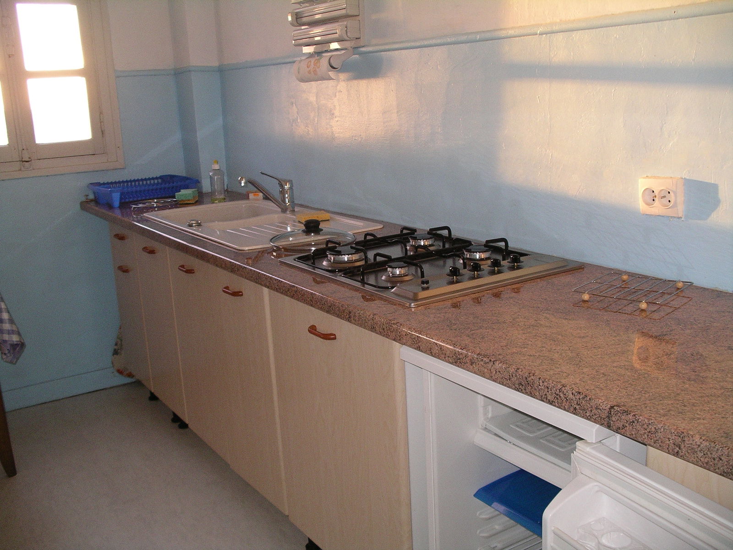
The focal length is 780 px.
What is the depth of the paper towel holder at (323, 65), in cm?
269.3
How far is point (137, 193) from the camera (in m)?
3.511
